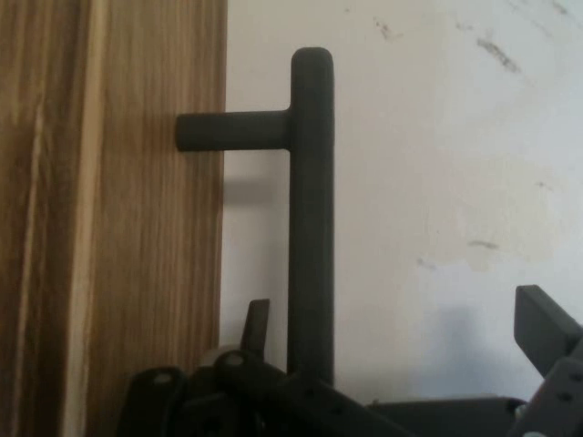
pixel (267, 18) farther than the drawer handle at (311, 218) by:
89 mm
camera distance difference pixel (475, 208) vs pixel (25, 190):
116 mm
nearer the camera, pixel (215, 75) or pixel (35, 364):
Pixel (35, 364)
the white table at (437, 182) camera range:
245 mm
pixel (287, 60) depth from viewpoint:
264 mm
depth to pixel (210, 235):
236 mm
